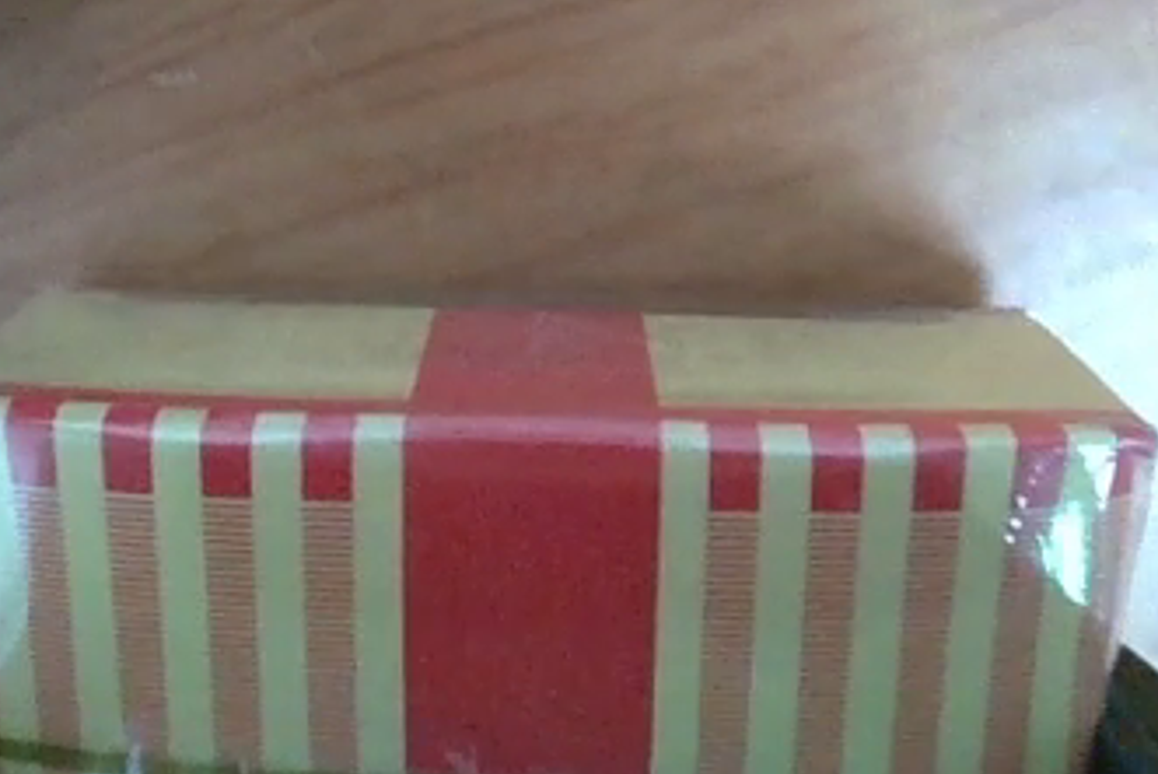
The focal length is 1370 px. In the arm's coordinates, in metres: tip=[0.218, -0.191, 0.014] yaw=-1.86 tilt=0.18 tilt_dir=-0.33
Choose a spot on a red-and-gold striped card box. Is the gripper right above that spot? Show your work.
Red-and-gold striped card box: at (456, 684)
Spot straight below the gripper: (528, 714)
Gap right in the picture ≈ -0.004 m
Gap up in the picture ≈ 0.017 m
Picture right, in the arm's axes = (cos(yaw), sin(yaw)) = (cos(-1.86), sin(-1.86)) = (-0.285, -0.958)
Picture up, in the arm's axes = (-sin(yaw), cos(yaw)) = (0.958, -0.285)
Move = gap right × picture right + gap up × picture up = -0.004 × (-0.285, -0.958) + 0.017 × (0.958, -0.285) = (0.017, -0.001) m
Target = tip + move = (0.218, -0.191) + (0.017, -0.001) = (0.235, -0.192) m
Distance to move = √(0.017² + (-0.001)²) = 0.017 m
Lined up (within 0.02 m)? 0.017 < 0.02, so yes
